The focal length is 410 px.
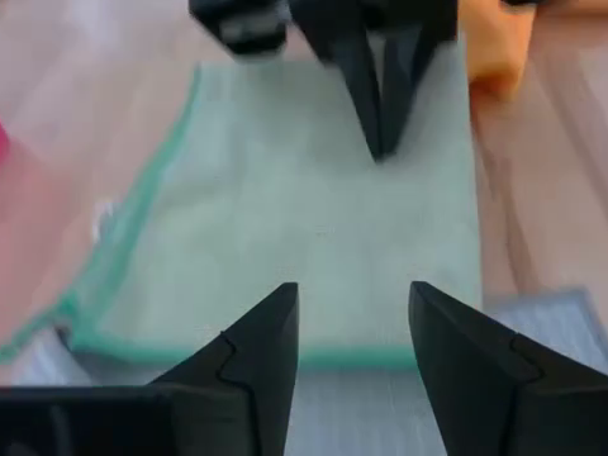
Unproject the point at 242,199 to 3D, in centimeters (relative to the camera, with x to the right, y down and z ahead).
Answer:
(-3.4, -1.6, 22.9)

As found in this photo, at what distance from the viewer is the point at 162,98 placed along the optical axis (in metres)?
0.306

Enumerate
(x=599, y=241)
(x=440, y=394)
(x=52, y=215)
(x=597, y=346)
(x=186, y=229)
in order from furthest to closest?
(x=52, y=215), (x=186, y=229), (x=599, y=241), (x=597, y=346), (x=440, y=394)

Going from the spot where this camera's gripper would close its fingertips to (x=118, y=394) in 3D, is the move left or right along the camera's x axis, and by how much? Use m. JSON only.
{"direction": "left", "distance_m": 0.030}

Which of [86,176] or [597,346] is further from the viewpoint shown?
[86,176]

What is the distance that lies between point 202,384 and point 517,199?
0.626 feet

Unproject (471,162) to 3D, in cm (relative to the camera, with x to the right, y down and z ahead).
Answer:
(9.0, -3.5, 21.5)

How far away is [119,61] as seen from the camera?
0.346 m

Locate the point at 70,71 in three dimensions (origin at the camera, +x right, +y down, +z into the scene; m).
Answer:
(-0.196, -0.131, 0.350)

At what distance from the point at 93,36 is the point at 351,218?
1.069ft

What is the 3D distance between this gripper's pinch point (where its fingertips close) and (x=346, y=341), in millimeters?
69

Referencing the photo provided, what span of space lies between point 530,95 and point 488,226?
106 mm

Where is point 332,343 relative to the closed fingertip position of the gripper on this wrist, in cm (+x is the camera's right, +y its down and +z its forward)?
(-0.2, 2.9, 6.3)

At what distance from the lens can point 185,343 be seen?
0.182 meters

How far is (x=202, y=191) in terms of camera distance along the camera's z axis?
9.36 inches

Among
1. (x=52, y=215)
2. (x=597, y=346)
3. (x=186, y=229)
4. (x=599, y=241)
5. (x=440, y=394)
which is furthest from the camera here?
(x=52, y=215)

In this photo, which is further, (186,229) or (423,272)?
(186,229)

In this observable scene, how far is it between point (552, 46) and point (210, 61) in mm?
246

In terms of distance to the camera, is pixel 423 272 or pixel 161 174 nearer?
pixel 423 272

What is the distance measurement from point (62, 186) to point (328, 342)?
20.3 centimetres

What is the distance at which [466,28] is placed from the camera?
0.238 m

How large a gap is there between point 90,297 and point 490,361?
0.193m

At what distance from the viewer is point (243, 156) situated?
24.8cm

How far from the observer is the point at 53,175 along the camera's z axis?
0.274m

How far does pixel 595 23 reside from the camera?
274mm

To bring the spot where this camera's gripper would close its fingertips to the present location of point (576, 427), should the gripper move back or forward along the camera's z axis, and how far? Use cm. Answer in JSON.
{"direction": "back", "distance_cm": 6.3}

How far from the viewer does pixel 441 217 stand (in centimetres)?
20.1
